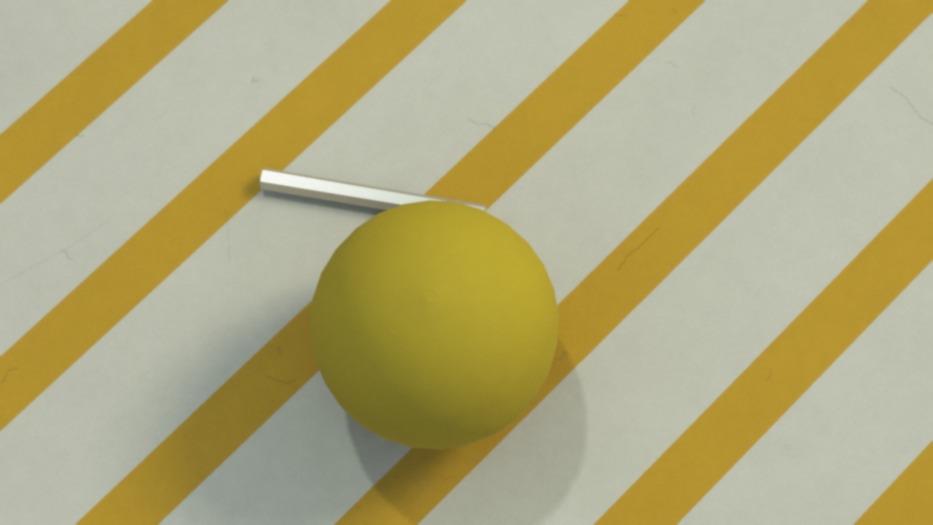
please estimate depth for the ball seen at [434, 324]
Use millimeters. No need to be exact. 280 mm
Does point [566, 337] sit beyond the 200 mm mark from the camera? yes
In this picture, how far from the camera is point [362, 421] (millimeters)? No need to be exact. 296 mm
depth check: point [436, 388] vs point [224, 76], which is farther point [224, 76]
